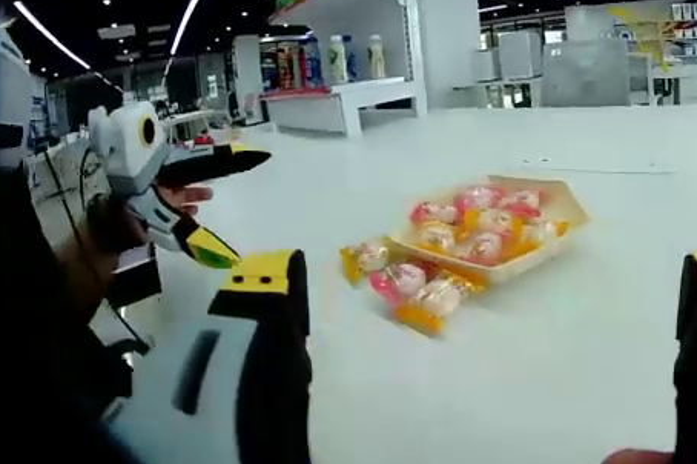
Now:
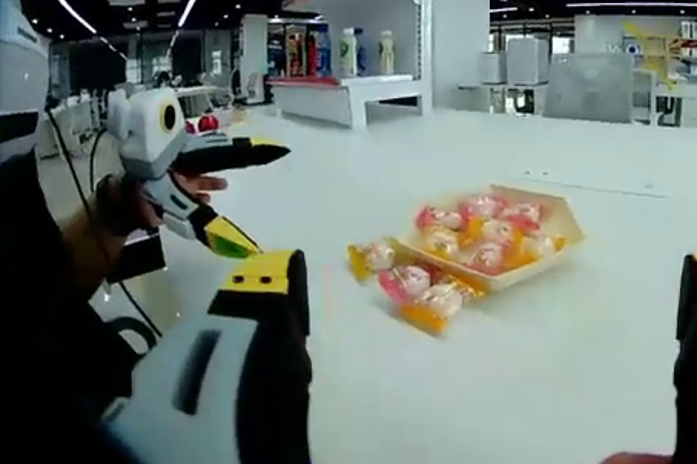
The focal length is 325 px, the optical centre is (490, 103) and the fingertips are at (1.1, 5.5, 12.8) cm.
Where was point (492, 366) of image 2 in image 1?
[495, 365]
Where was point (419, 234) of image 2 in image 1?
[414, 229]
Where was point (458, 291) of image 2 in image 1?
[455, 286]
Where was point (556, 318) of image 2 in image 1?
[563, 308]
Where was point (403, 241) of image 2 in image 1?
[396, 239]
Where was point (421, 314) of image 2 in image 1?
[416, 314]
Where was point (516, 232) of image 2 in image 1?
[515, 221]
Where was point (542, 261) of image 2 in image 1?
[543, 249]
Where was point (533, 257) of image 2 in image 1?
[534, 244]
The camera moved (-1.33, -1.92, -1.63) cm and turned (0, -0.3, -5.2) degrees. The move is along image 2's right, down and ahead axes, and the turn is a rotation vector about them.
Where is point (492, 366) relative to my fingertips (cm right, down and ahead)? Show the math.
Match in image 1: (495, 365)
Lens distortion: too large to triangulate
Depth ≈ 18.2 cm
Right of the camera ≈ 0.1 cm
Down from the camera ≈ 19.5 cm
From the fingertips = (right, down, depth) - fingertips = (0.1, 19.5, 18.2) - (1.1, 5.5, 12.8) = (-1.0, 14.0, 5.4) cm
Between the fingers? no
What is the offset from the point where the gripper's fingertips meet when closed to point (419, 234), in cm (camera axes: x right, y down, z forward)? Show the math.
Match in image 1: (414, 229)
Lens distortion: too large to triangulate
Depth ≈ 34.1 cm
Right of the camera ≈ -8.1 cm
Down from the camera ≈ 14.9 cm
From the fingertips = (right, down, depth) - fingertips = (-8.1, 14.9, 34.1) - (1.1, 5.5, 12.8) = (-9.2, 9.4, 21.3) cm
Between the fingers? no
